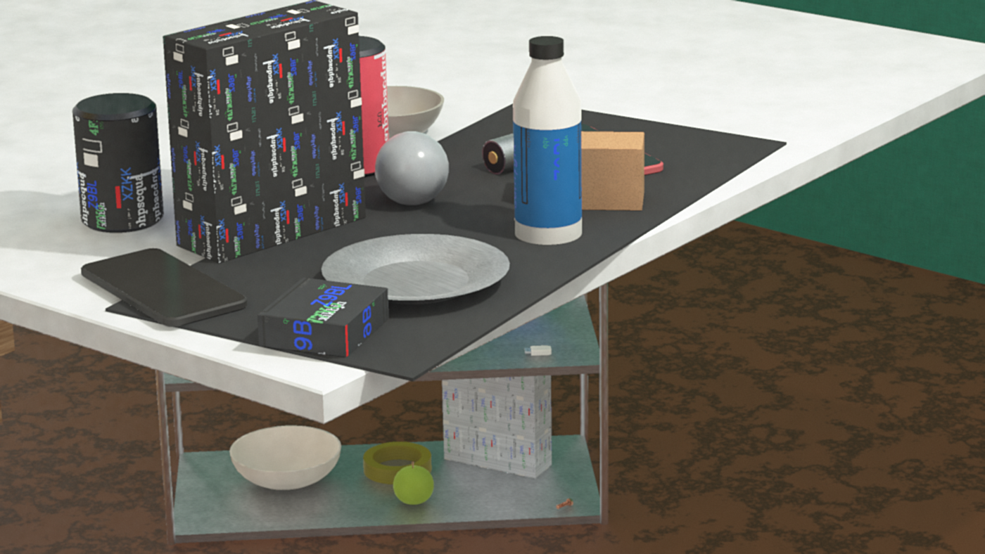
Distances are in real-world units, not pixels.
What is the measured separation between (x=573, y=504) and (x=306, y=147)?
1.70 meters

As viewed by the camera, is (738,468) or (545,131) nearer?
(545,131)

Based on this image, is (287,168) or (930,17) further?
(930,17)

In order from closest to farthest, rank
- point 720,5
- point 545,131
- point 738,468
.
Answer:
point 545,131 → point 720,5 → point 738,468

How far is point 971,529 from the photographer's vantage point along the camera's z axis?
3.75 m

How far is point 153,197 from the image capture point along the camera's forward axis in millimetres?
2269

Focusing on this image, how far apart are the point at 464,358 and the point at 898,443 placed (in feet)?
2.50

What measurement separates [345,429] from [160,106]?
156.6cm

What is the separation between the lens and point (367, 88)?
2358 millimetres

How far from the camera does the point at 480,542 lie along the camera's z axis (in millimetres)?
3744

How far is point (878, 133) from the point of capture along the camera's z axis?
2.53 metres

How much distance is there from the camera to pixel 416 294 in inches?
82.39

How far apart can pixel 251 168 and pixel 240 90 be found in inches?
2.81

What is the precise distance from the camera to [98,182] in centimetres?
224.8

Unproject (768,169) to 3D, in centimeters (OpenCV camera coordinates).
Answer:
(25.9, -10.1, 239.9)

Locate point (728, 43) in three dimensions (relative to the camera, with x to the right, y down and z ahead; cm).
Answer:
(26.0, -25.7, 281.0)

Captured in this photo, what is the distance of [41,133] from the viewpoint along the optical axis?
100.18 inches

